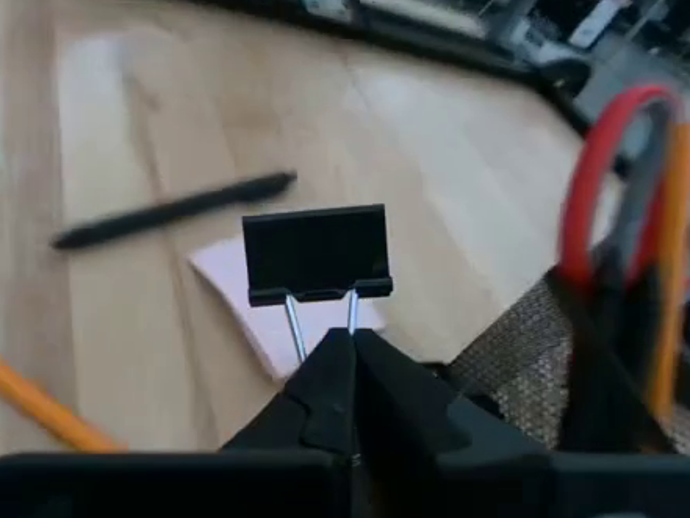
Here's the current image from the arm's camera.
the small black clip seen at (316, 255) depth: 114 mm.
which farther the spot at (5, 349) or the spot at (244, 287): The spot at (244, 287).
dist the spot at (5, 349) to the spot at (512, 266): 299 mm.
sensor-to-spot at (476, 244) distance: 351 mm.
